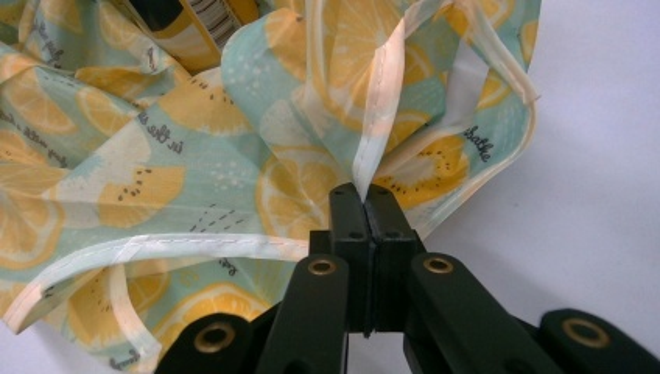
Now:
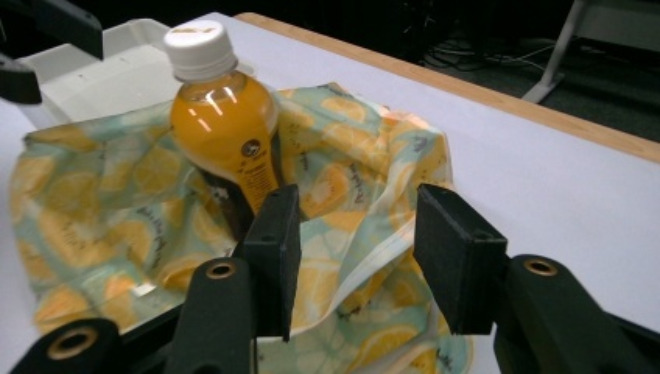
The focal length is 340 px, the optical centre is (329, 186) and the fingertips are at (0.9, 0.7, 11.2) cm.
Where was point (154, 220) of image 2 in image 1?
[41, 26]
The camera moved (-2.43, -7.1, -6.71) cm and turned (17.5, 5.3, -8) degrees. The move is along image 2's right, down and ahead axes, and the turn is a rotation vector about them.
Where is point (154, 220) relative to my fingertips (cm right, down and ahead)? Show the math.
Same point in image 1: (41, 26)
Lens distortion: small
Corrected for the turn = (41, 26) rotated by (-17.5, -5.3, 8) degrees = (37, 94)
Disparity in y = 94 − 220 = -126 px
Pixels from centre = 94 − 186 = -92 px
Depth = (focal length × move down − pixels from centre × move ahead) ÷ disparity = (340 × (-7.1) − (-92) × (-6.71)) ÷ (-126) = (-2414 − 617.32) ÷ (-126) = -3031.32 ÷ (-126) = 24.1 cm
Right of the camera = (x − centre x) × depth ÷ focal length = (154 − 329) × 24.1 ÷ 340 = -12.4 cm
Down from the camera = (y − centre y) × depth ÷ focal length = (220 − 186) × 24.1 ÷ 340 = 2.4 cm
From the fingertips = (right, down, depth) − fingertips = (-12.4, 2.4, 24.1) − (0.9, 0.7, 11.2) = (-13.3, 1.7, 12.9) cm
Is that point where the fingertips would close? no
